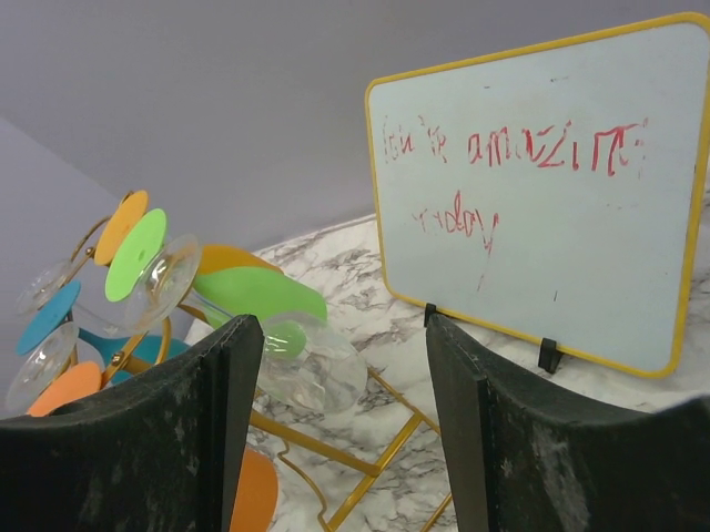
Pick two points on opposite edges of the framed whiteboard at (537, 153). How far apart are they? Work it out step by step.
True size: about 27.6 cm
Edges: (537, 45), (537, 343)
Size in pixels = 343 - 45 = 298 px
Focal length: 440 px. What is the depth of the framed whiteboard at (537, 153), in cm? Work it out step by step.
Depth = focal length * true size / size in pixels = 440 * 27.6 / 298 = 40.8 cm
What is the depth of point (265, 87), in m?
0.604
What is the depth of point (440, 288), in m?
0.529
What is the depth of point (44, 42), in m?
0.606
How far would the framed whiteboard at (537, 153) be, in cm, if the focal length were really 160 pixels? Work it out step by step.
Depth = focal length * true size / size in pixels = 160 * 27.6 / 298 = 14.8 cm
